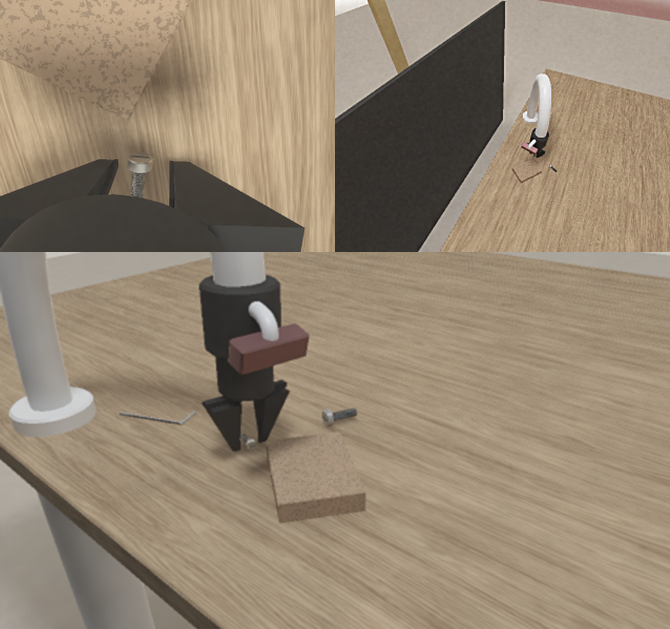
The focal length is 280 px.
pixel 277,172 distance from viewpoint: 14 cm
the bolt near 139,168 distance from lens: 12 cm
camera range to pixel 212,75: 12 cm
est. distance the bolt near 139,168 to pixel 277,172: 7 cm
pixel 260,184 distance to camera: 14 cm
